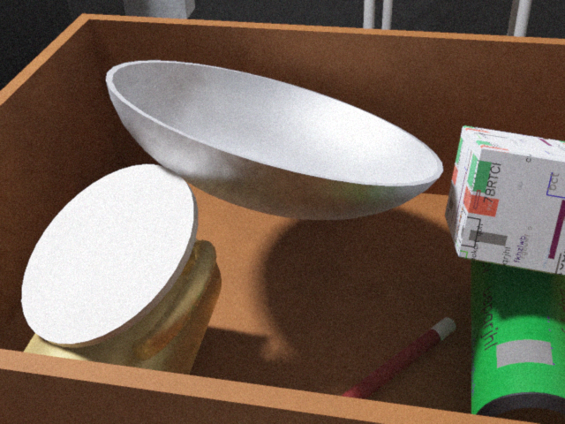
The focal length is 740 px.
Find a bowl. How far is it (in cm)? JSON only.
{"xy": [270, 137], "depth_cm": 45.8}
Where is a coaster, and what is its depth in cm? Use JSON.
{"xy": [110, 256], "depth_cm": 33.0}
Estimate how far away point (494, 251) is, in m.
0.340
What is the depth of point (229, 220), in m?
0.508
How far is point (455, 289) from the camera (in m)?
0.447
